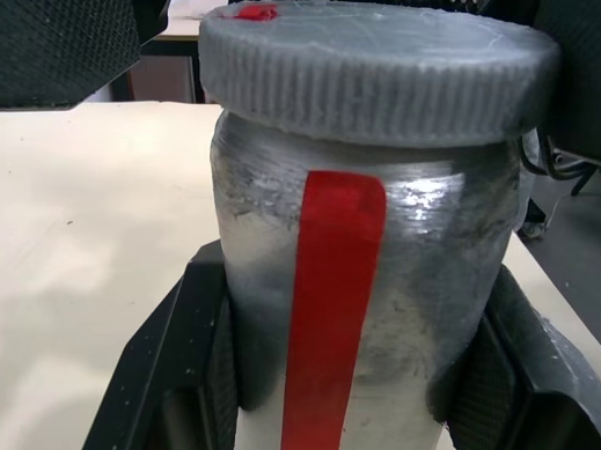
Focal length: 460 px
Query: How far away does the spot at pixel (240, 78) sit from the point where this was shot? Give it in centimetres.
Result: About 6 centimetres from the camera.
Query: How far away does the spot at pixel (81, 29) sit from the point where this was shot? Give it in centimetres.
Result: About 7 centimetres from the camera.
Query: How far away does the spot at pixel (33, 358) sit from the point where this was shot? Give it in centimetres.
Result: About 27 centimetres from the camera.
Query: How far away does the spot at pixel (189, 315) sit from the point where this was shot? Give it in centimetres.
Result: About 7 centimetres from the camera.
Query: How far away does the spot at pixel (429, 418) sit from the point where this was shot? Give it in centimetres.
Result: About 7 centimetres from the camera.
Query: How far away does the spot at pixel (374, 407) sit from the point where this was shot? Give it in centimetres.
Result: About 7 centimetres from the camera.
